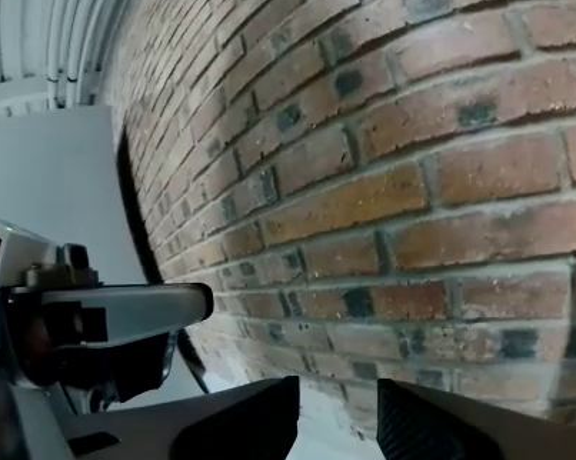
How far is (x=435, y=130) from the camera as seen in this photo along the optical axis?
0.519ft

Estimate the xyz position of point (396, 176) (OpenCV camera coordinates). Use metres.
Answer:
(0.101, -0.055, 0.190)

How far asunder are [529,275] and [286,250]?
0.946 feet

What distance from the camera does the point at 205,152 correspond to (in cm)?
40.7

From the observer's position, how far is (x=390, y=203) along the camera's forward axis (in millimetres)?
197

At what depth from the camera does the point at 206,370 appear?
805 mm

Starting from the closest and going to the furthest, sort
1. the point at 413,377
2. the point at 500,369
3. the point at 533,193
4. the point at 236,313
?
the point at 533,193
the point at 500,369
the point at 413,377
the point at 236,313

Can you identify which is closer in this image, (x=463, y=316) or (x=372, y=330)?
(x=463, y=316)

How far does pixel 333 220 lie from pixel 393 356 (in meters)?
0.191

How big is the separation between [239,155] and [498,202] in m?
0.335

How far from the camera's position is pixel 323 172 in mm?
245

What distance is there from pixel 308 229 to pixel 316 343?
0.606 feet

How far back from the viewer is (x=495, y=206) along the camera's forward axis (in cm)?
13.2

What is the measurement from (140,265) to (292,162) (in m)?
0.760

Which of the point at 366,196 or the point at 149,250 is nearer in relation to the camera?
the point at 366,196

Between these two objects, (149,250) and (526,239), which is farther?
(149,250)

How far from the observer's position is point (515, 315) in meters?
0.121

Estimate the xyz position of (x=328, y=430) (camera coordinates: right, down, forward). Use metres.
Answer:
(0.068, 0.447, 0.351)

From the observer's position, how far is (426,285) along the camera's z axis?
0.600ft

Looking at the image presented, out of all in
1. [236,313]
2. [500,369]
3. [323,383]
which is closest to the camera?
[500,369]

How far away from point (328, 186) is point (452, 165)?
0.131 meters

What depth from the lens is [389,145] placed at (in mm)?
189

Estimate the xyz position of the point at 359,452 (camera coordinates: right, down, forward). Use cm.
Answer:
(12.6, 46.6, 28.9)
